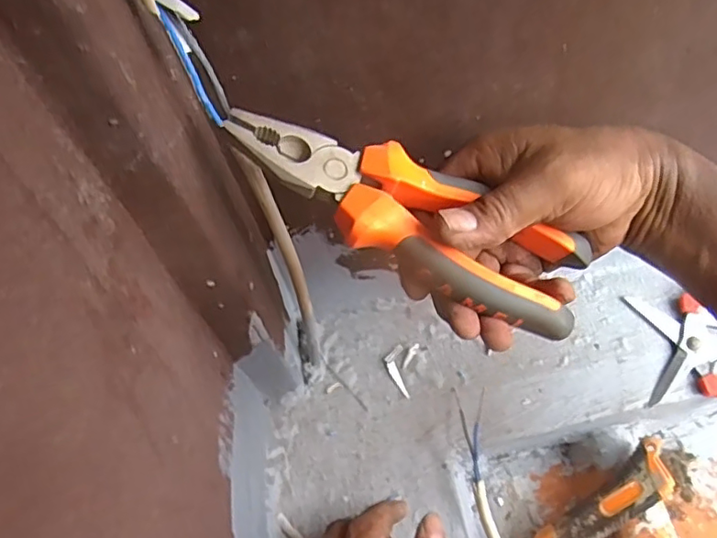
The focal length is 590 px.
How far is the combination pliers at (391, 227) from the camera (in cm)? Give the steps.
Edges: (236, 144), (571, 313)
True size across the line of sight ≈ 18.8 cm
Size in the image = √((571 − 236)² + (313 − 144)²) = 375 px
Depth = focal length × true size ÷ size in the image = 590 × 18.8 ÷ 375 = 29.6 cm
